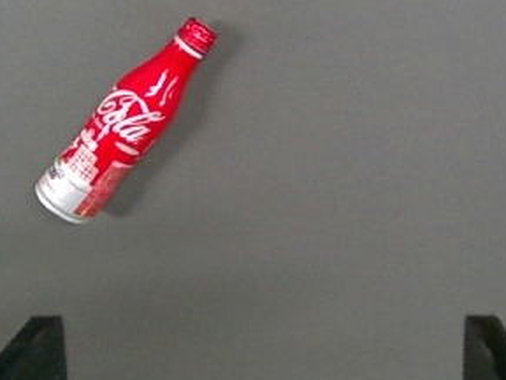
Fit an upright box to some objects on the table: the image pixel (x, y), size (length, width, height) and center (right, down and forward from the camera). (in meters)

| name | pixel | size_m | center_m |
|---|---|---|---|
| red coca-cola bottle | [143, 102] | [0.184, 0.049, 0.055] | [-0.094, -0.058, 0.543] |

